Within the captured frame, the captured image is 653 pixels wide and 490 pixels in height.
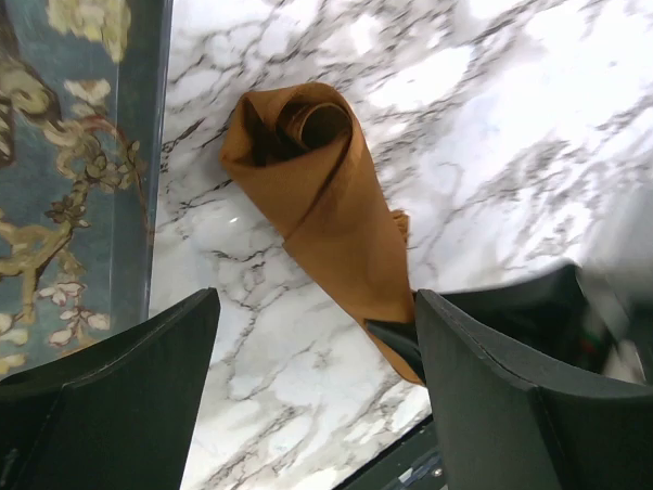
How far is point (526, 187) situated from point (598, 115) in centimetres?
9.3

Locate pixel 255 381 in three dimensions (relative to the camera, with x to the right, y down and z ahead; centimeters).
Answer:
(-4.1, 7.8, 24.5)

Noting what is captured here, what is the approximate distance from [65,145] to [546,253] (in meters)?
0.377

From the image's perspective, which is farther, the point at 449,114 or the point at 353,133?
the point at 449,114

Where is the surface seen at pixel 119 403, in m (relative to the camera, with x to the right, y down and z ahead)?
(-0.041, 0.031, 0.083)

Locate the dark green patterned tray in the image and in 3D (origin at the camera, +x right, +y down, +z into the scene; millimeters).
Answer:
(49, 142), at (-92, -34, 142)

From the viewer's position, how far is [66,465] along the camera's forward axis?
6.8 cm

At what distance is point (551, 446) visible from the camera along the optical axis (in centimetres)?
5.8

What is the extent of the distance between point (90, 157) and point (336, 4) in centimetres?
11.9

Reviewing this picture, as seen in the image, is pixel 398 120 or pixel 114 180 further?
pixel 398 120

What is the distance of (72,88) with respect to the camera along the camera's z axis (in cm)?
13.9

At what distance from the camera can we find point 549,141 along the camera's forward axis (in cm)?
31.3

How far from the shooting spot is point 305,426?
0.288 metres

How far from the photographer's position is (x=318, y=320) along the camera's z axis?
0.831ft

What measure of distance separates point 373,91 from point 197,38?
0.089m

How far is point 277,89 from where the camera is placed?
173 mm

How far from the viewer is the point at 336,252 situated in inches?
7.46

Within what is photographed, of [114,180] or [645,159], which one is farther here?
[645,159]
